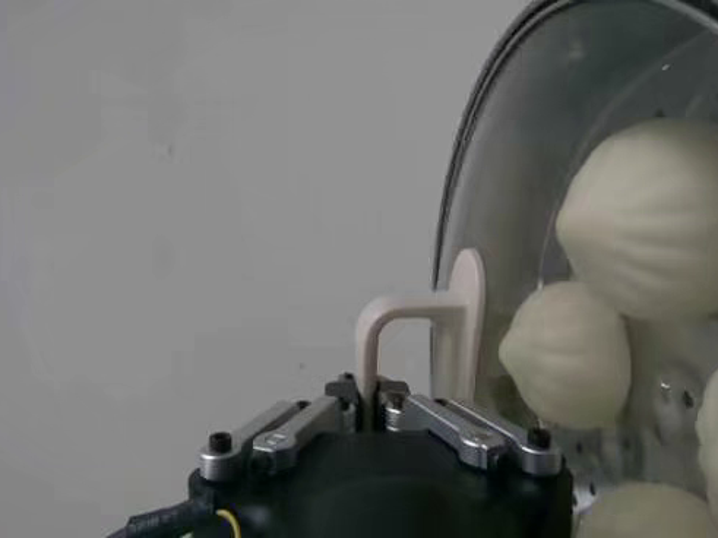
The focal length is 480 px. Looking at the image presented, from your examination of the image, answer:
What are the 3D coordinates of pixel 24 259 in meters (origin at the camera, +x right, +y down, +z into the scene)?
(-0.346, -0.010, 0.478)

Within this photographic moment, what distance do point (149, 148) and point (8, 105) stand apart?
0.482ft

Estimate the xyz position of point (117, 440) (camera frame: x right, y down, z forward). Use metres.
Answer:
(-0.259, 0.184, 0.499)

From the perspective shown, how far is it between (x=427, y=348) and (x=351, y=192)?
0.607 feet

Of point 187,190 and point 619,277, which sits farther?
point 187,190

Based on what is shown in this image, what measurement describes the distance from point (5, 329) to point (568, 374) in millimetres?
531

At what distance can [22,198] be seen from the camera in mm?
474

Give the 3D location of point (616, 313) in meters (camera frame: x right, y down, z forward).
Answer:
(0.124, 0.022, 0.235)

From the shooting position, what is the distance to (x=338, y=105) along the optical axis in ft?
1.616

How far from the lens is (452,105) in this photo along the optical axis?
19.71 inches

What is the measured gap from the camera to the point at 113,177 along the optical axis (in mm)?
481

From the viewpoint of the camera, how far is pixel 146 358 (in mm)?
496

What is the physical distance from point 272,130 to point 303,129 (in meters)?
0.031

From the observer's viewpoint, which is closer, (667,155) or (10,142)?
(667,155)

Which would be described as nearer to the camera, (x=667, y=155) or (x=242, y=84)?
(x=667, y=155)

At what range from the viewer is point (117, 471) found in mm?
502

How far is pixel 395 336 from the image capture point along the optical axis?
0.518m

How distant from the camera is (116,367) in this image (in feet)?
1.621

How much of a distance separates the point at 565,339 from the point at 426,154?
0.307 meters

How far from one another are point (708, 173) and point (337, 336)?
38.5 cm

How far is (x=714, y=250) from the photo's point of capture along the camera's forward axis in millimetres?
170
